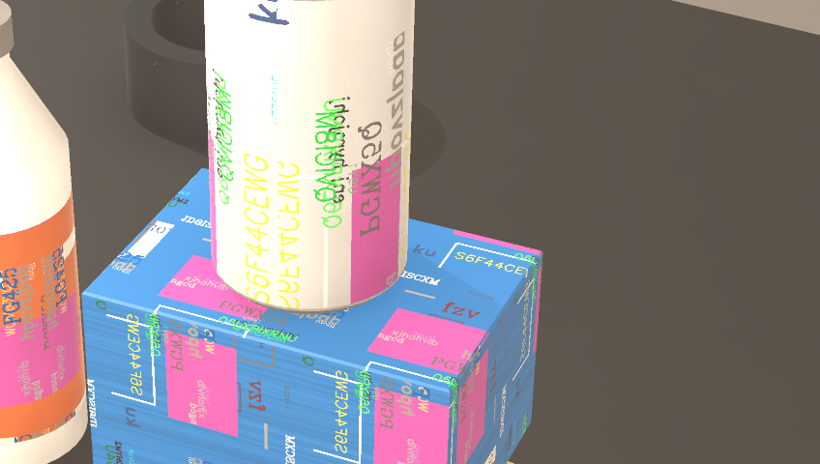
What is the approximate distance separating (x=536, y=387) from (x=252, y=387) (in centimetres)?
25.0

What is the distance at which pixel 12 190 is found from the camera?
81.2 cm

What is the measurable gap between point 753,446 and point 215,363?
288mm

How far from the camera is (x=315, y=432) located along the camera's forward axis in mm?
712

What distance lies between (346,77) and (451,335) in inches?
3.82

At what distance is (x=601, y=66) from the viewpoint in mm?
1181

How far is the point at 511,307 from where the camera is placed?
2.384 ft

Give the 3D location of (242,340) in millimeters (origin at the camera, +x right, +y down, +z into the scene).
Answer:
(-54, 35, 704)

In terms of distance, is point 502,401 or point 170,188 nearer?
point 502,401

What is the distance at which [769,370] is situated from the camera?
95.3 cm

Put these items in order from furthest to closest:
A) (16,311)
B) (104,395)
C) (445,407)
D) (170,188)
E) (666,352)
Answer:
(170,188)
(666,352)
(16,311)
(104,395)
(445,407)

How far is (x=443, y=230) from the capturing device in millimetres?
758

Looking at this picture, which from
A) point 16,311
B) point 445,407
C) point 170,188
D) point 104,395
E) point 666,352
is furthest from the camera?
point 170,188

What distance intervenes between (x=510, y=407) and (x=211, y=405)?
106 mm

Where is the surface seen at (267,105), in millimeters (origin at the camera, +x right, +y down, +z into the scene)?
(-44, -39, 668)

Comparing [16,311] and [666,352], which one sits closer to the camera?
[16,311]

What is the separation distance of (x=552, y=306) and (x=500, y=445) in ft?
0.785

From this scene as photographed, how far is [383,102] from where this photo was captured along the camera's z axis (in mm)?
677

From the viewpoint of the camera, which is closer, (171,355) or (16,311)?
(171,355)

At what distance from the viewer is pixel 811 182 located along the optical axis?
1086 mm

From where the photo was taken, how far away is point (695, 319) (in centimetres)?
98.4

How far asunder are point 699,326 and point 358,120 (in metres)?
0.348

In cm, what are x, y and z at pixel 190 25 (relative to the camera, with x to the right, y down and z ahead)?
(-11.7, -11.0, 115.3)
